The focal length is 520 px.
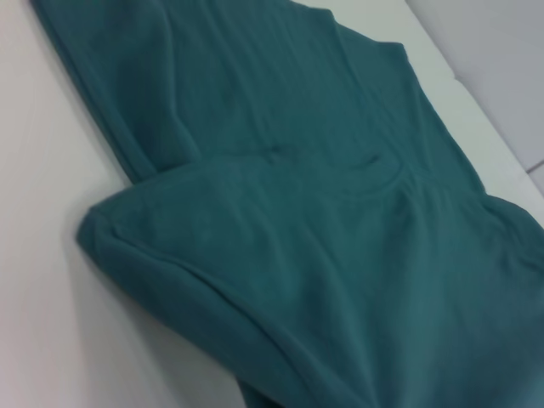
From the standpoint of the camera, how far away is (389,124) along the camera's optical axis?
0.536m

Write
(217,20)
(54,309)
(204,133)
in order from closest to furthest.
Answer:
(54,309)
(204,133)
(217,20)

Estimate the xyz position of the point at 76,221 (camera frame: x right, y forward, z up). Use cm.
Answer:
(-8.8, 24.0, -0.6)

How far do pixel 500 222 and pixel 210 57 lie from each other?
36.3cm

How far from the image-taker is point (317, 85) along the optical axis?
0.480m

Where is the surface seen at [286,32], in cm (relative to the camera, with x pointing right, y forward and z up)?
(1.9, 50.4, 17.0)

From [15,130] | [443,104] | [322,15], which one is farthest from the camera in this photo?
[443,104]

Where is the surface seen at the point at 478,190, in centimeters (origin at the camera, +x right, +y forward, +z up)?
(23.8, 58.9, 1.9)

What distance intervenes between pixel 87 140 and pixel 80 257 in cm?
7.1

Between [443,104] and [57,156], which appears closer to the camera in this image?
[57,156]

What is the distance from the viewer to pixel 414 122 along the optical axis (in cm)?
57.7

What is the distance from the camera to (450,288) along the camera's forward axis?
1.372ft

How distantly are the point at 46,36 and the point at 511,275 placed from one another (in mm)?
448

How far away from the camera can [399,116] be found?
0.563m

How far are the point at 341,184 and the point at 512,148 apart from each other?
1.795 feet

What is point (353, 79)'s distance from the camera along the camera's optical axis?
543mm

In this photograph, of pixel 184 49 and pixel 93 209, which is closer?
pixel 93 209

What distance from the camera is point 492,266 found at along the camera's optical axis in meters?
0.492

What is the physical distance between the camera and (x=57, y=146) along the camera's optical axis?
0.258 m

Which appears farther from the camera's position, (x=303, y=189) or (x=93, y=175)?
(x=303, y=189)

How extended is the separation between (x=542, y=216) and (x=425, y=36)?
368 millimetres

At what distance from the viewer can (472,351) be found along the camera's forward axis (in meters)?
0.386

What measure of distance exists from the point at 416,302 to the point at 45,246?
0.253 meters
